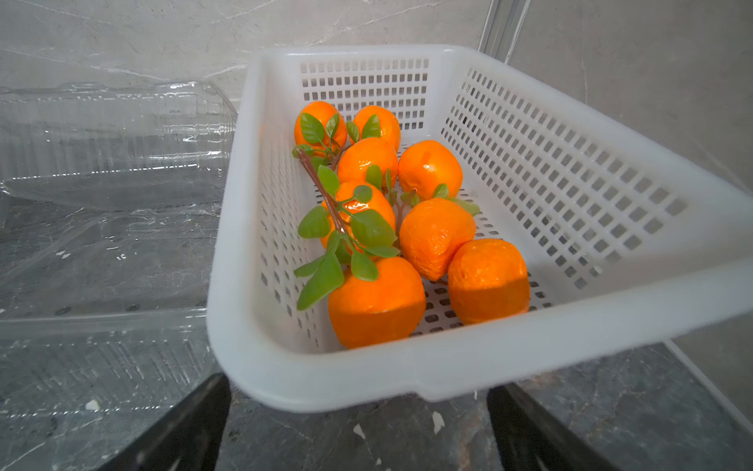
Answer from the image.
(1) Lateral offset, tool tip to the white basket @ (529, 359)?
Solution: 5.4 centimeters right
